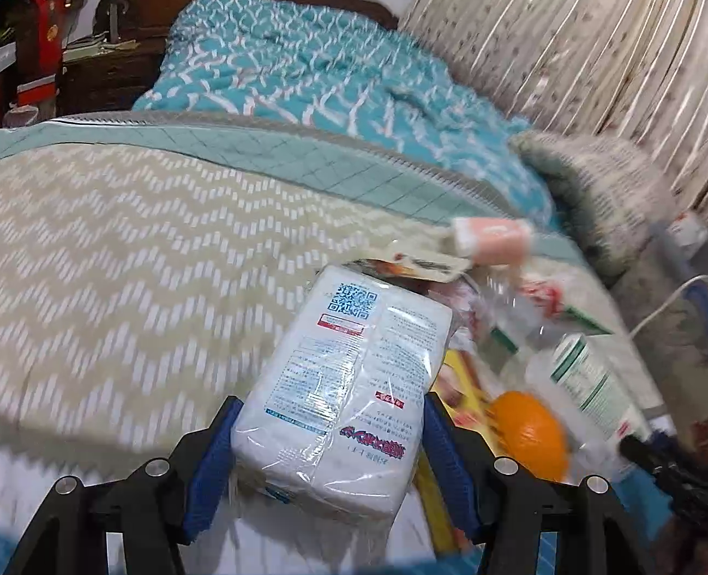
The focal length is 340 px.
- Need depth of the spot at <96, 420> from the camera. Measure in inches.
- The depth is 5in.
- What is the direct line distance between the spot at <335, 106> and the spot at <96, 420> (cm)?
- Somewhere around 74cm.
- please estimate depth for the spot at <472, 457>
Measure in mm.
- I'd estimate 76mm.
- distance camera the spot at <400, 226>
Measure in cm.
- Maybe 37cm.
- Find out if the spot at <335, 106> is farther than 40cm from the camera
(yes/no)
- yes
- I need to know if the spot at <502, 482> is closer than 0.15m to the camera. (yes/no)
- yes
